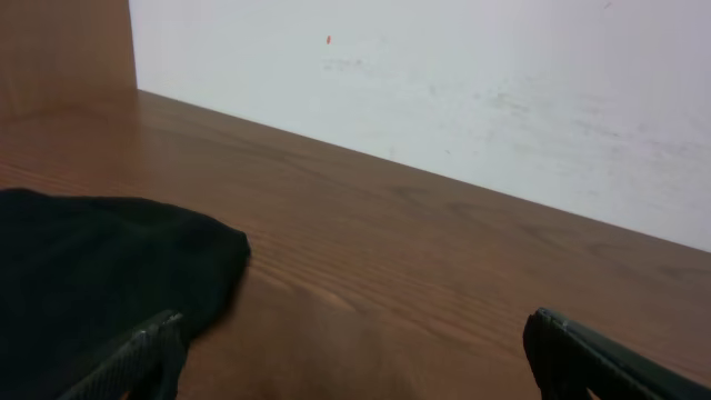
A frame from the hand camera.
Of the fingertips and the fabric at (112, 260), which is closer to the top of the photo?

The fabric at (112, 260) is closer to the top edge than the fingertips.

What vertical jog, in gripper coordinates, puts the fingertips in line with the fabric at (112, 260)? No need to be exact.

The gripper should go 8 cm down.

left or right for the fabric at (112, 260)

Left, as far as I can tell.

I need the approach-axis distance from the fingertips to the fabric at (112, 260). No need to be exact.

Roughly 14 cm ahead of the tips.

